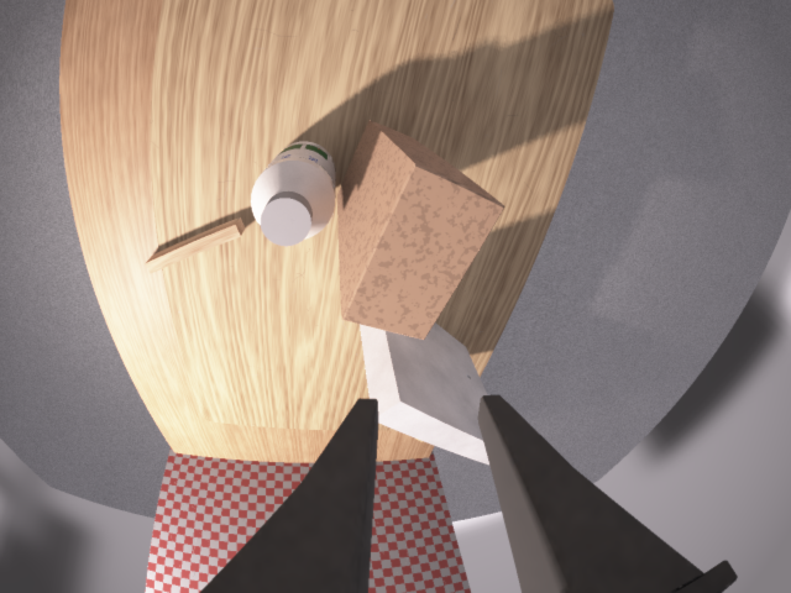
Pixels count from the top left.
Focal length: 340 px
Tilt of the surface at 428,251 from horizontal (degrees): 0°
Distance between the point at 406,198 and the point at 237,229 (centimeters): 21.8 centimeters
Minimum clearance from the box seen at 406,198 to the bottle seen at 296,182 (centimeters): 0.7 centimeters
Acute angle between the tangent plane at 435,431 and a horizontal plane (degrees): 0°
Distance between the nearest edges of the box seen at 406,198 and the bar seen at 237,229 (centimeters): 9.5 centimeters
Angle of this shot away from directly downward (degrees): 36°
